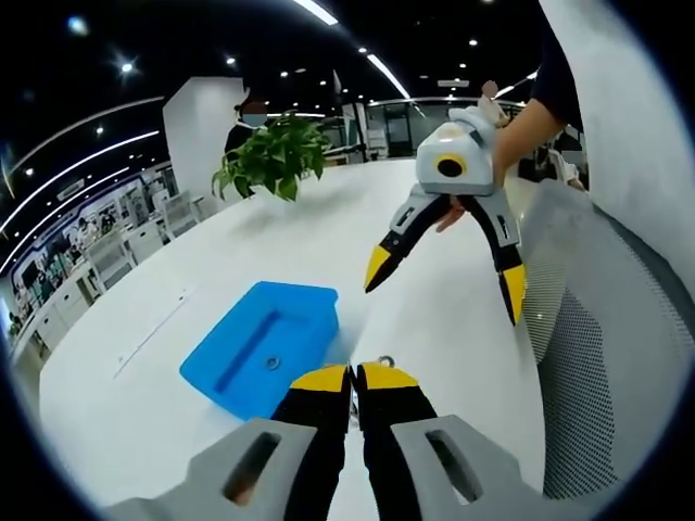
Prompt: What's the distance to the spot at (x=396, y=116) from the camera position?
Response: Roughly 4.88 m.

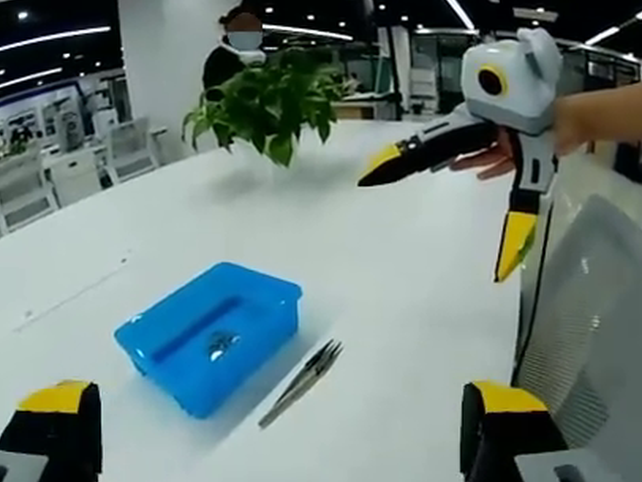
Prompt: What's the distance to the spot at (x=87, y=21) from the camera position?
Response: Roughly 3.10 m.

